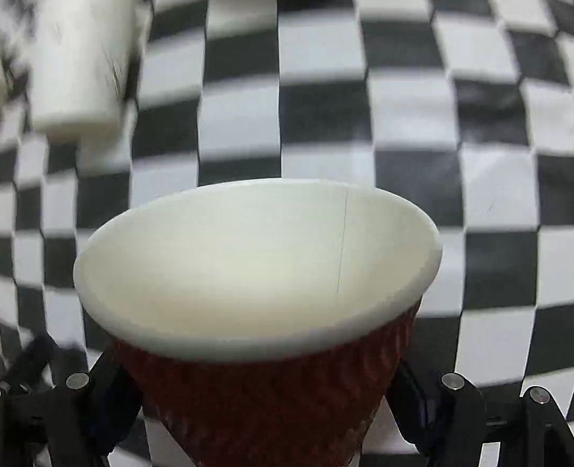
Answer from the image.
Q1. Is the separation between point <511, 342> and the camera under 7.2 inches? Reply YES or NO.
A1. YES

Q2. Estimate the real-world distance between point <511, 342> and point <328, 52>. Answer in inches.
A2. 6.8 inches

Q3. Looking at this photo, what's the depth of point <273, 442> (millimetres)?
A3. 62 millimetres

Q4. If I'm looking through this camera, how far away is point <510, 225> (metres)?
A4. 0.131 metres

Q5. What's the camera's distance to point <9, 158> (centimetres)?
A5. 19.7 centimetres

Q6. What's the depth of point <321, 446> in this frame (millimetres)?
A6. 69 millimetres

